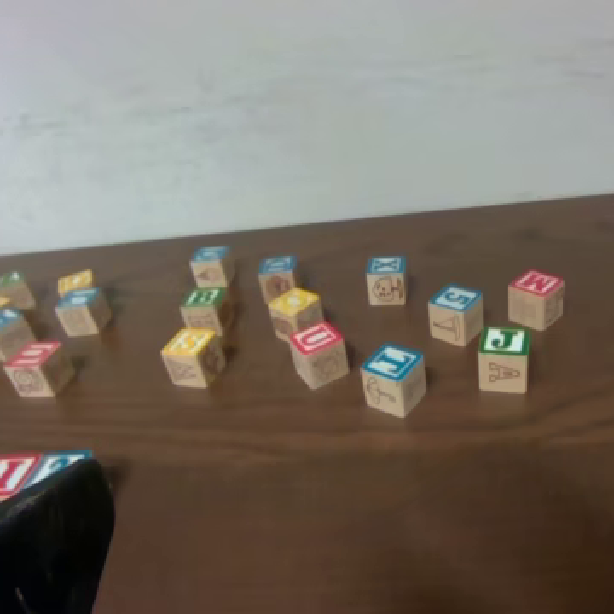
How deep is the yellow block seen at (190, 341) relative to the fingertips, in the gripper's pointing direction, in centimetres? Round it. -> 27 centimeters
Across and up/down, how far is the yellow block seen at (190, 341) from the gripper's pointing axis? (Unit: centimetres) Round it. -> 14 centimeters to the left, 12 centimeters down
